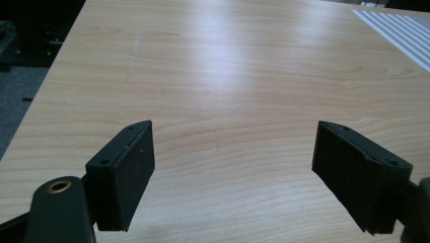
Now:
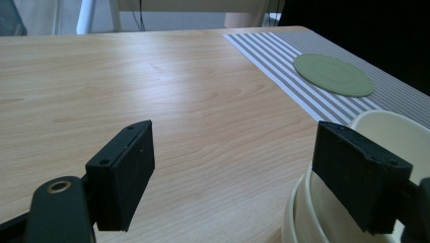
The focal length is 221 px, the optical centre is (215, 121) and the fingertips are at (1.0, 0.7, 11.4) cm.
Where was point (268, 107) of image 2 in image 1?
[423, 94]
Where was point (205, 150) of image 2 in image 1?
[364, 121]
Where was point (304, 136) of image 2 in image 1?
out of view
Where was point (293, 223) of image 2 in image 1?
out of view
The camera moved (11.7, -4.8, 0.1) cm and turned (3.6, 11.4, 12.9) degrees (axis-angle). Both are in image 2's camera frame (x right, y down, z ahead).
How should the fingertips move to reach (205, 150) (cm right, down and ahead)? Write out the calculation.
Match in image 1: (364, 121)
Lens distortion: small
Without the rotation = (364, 121) rotated by (-3.6, -11.4, -12.9) degrees = (305, 109)
Parallax in x = 305 − 205 = 100 px
Pixels from centre = 305 − 215 = 90 px
Depth = (focal length × move right − pixels from centre × move ahead) ÷ parallax = (221 × 11.7 − 90 × 0.1) ÷ 100 = (2585.7 − 9) ÷ 100 = 2576.7 ÷ 100 = 25.8 cm
Right of the camera = (x − centre x) × depth ÷ focal length = (205 − 215) × 25.8 ÷ 221 = -1.2 cm
Down from the camera = (y − centre y) × depth ÷ focal length = (150 − 121) × 25.8 ÷ 221 = 3.4 cm
From the fingertips = (right, down, depth) − fingertips = (-1.2, 3.4, 25.8) − (1.0, 0.7, 11.4) = (-2.2, 2.7, 14.4) cm
Between the fingers? no
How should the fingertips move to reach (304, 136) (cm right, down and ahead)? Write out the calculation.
Match in image 1: out of view, so can't triangulate
Depth by eye ≈ 29.9 cm
Right of the camera ≈ 12.2 cm
Down from the camera ≈ 2.0 cm
From the fingertips = (right, down, depth) − fingertips = (12.2, 2.0, 29.9) − (1.0, 0.7, 11.4) = (11.2, 1.3, 18.5) cm
Between the fingers? no
